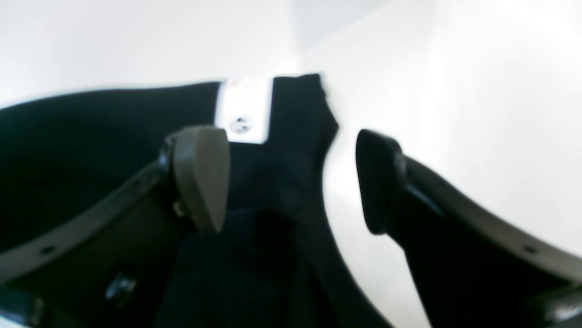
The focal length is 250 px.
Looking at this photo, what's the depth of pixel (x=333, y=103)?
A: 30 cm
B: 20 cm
B
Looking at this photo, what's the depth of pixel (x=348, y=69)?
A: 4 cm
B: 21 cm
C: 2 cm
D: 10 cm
B
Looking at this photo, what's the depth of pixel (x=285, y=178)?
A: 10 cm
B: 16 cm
B
